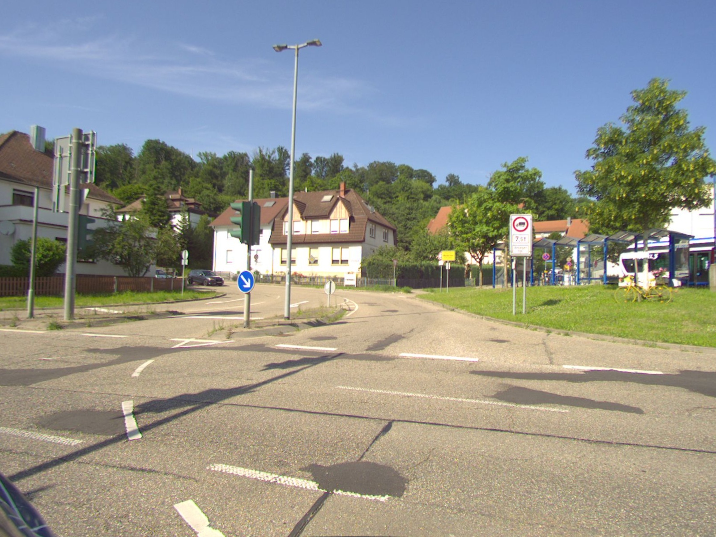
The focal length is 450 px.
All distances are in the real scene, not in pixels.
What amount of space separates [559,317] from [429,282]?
111 feet

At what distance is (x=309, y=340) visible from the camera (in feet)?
37.4

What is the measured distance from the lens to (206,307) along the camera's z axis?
81.9ft

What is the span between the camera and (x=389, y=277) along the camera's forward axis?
145 ft

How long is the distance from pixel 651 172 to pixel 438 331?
35.2 feet

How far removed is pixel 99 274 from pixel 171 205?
49.4 metres

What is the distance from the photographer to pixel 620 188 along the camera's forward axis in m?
17.4

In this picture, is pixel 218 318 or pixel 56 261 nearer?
pixel 218 318

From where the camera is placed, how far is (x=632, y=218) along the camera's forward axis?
16998mm

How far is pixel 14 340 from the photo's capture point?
11425 millimetres

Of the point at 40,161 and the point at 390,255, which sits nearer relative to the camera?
the point at 40,161

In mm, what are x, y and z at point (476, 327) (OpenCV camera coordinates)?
(3957, 1909, 14910)

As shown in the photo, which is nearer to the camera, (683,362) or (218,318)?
(683,362)

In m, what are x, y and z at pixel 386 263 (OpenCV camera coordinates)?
(2.93, -0.48, 45.12)

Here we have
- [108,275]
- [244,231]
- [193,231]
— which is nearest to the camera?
[108,275]

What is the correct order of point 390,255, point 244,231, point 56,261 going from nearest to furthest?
point 56,261
point 390,255
point 244,231

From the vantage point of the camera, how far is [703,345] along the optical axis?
9607 mm

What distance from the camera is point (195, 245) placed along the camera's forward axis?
67.7 meters

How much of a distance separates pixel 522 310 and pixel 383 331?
751 cm

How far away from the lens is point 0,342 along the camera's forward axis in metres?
11.0

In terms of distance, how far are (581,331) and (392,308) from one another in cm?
1343

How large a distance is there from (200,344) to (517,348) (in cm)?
738

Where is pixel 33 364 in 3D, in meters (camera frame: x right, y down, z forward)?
(-5.92, 1.70, 8.14)
